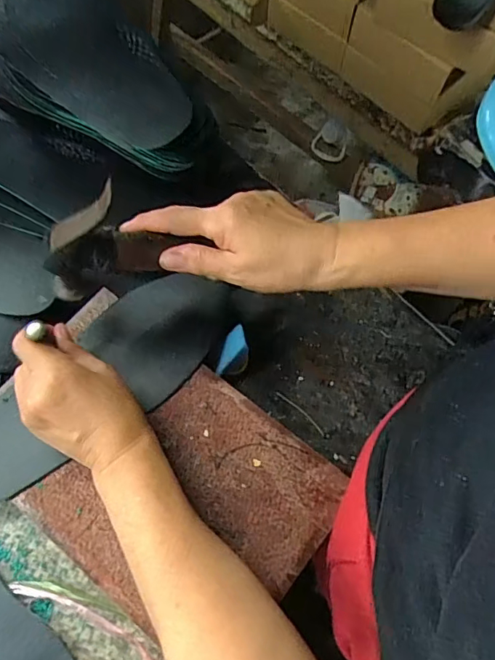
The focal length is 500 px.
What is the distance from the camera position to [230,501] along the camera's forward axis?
386 mm

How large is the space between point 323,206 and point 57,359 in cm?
96.3

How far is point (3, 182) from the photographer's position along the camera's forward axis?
1.512ft

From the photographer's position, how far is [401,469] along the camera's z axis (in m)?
0.321

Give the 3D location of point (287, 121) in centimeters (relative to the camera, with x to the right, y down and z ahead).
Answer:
(9.6, -50.3, 121.4)

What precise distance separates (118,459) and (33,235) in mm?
236

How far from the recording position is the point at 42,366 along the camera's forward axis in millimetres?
336

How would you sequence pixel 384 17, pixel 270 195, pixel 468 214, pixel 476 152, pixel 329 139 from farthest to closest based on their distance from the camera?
1. pixel 329 139
2. pixel 384 17
3. pixel 476 152
4. pixel 270 195
5. pixel 468 214

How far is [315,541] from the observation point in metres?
0.378

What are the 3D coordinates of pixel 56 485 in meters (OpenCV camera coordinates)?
(-0.151, 0.122, 0.386)

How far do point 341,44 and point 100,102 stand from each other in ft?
2.156

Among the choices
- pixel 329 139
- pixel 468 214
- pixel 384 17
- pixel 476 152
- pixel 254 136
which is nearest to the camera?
pixel 468 214

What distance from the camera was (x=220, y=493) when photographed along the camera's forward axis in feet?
1.271

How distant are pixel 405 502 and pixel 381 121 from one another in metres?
0.886

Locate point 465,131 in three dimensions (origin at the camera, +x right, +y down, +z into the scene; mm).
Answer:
(300, -274, 704)

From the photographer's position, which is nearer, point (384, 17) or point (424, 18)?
point (424, 18)

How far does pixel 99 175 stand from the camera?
18.96 inches

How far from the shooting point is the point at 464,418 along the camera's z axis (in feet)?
0.968

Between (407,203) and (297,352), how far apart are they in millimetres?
800

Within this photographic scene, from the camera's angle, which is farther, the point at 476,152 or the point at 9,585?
the point at 476,152

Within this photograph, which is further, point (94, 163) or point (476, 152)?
point (476, 152)

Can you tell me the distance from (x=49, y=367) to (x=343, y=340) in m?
0.274

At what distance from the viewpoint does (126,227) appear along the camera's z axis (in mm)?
362
